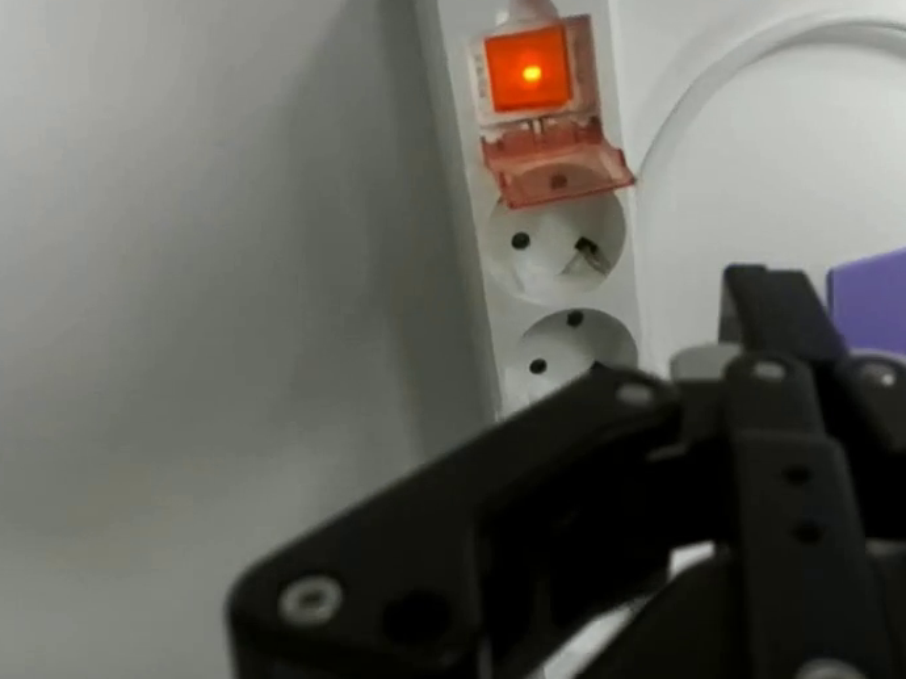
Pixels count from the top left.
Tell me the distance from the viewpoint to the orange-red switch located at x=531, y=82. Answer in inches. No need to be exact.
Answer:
About 10 in from the camera.
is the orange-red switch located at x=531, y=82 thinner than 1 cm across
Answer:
No
